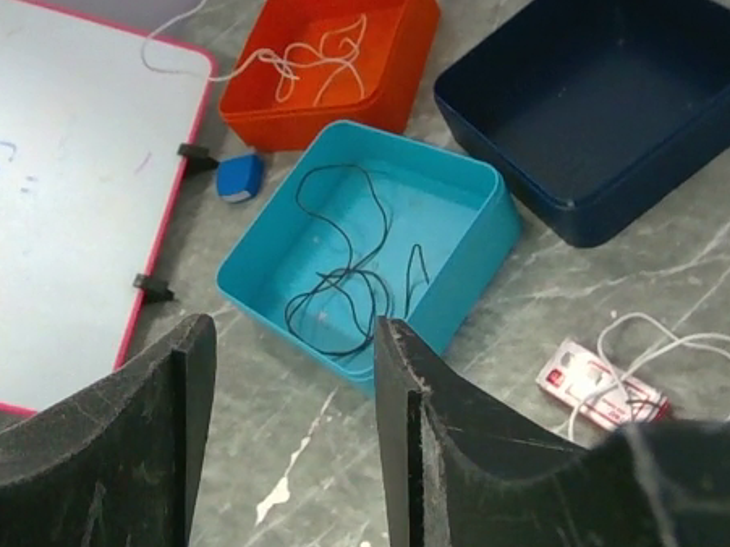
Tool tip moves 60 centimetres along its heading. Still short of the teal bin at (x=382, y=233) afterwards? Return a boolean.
false
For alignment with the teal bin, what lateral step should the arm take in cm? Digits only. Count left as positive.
-5.6
